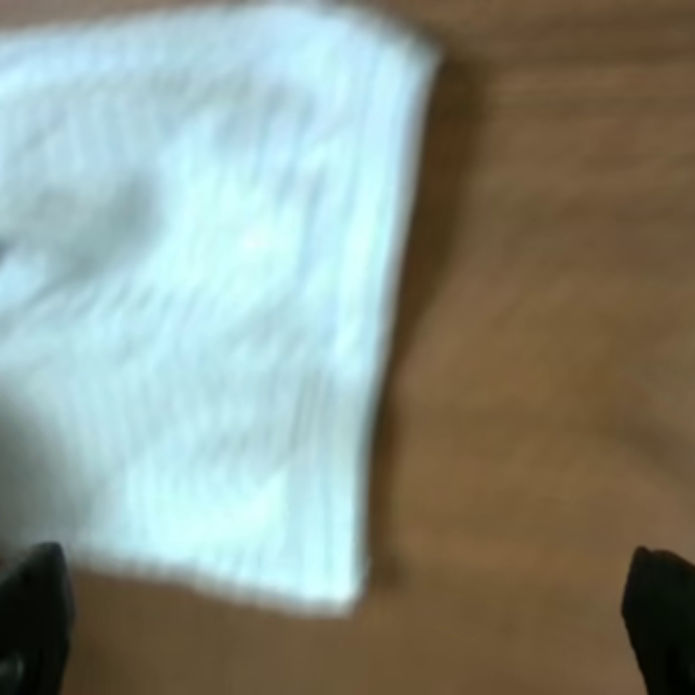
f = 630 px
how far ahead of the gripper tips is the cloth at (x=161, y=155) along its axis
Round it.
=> 0.14m
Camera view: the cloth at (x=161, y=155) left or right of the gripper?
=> left
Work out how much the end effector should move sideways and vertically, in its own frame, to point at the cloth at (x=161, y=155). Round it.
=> left 0.07m; up 0.04m
